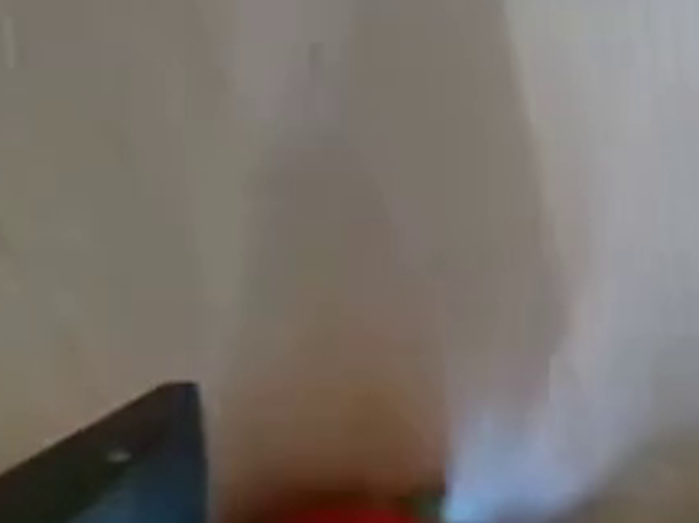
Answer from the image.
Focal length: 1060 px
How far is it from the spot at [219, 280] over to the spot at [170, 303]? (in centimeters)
1.0 cm
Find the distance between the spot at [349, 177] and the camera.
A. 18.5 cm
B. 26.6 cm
A
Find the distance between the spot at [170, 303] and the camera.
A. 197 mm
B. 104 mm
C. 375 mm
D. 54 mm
A
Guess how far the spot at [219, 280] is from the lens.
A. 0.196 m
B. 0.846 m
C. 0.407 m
A
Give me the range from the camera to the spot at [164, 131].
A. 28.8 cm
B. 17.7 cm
B
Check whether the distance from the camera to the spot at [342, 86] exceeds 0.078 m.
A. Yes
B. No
A
